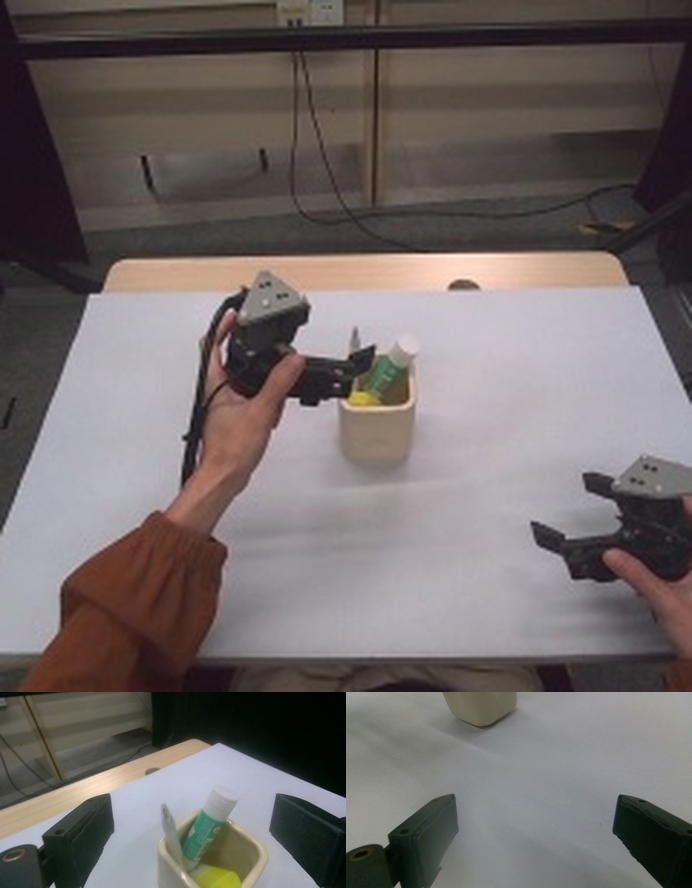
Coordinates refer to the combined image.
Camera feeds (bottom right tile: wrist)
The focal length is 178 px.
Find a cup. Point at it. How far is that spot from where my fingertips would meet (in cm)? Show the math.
Where the fingertips would meet: pixel (532, 800), depth ≈ 11.2 cm
Cup: pixel (481, 705), depth ≈ 21.1 cm
Forward = object depth − fingertip depth = 21.1 − 11.2 = 9.9 cm
Right of the fingertips ≈ -5.3 cm
Down from the fingertips ≈ -10.7 cm
Total distance = √(forward² + right² + down²) = √(9.9² + (-5.3)² + (-10.7)²) = 15.5 cm
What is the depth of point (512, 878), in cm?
11.9
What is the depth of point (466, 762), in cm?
19.9
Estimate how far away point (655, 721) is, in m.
0.21
